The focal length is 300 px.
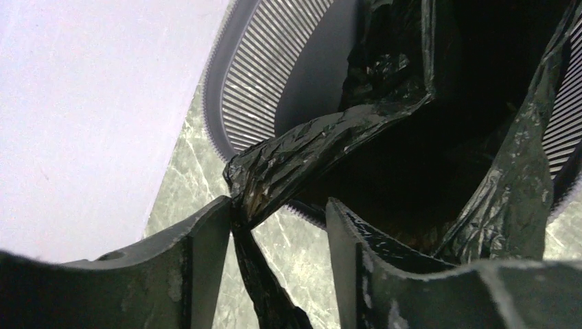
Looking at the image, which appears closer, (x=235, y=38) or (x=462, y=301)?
(x=462, y=301)

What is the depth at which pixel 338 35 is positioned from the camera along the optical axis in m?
0.344

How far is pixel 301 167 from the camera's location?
134mm

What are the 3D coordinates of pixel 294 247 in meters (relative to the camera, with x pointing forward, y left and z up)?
(0.502, -0.008, -0.138)

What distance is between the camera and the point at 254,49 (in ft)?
0.879

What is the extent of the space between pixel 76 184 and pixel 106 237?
14.1cm

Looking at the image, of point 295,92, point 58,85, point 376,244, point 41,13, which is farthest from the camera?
point 58,85

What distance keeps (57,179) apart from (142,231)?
22.0 centimetres

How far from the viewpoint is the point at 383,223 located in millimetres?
204

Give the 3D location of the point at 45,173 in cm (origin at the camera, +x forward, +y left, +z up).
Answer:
(47.6, 39.7, -1.2)

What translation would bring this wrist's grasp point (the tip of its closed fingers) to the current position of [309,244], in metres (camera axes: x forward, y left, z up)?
(0.343, -0.039, -0.112)

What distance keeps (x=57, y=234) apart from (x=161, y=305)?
1.969 ft

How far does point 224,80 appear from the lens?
25.2cm

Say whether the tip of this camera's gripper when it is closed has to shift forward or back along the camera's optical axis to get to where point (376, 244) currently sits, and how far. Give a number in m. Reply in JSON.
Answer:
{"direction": "back", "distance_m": 0.064}

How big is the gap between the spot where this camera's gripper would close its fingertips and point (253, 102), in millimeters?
161

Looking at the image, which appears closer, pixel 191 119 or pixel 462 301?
pixel 462 301

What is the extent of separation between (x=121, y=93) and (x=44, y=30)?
138 millimetres

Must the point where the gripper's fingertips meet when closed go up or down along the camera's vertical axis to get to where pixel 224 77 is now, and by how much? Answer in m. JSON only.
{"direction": "up", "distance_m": 0.093}

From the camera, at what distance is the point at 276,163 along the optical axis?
138 millimetres

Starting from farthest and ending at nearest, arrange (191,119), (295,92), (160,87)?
(191,119), (160,87), (295,92)

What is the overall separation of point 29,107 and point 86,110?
7.5cm

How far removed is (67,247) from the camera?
1.782ft

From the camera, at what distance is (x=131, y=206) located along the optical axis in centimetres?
62.4

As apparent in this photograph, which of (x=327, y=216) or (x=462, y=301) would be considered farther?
(x=327, y=216)

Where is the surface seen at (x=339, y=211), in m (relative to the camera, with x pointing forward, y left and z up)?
(0.118, -0.019, -0.018)

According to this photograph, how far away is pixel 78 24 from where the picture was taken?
1.468 feet

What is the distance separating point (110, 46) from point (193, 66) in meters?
0.174
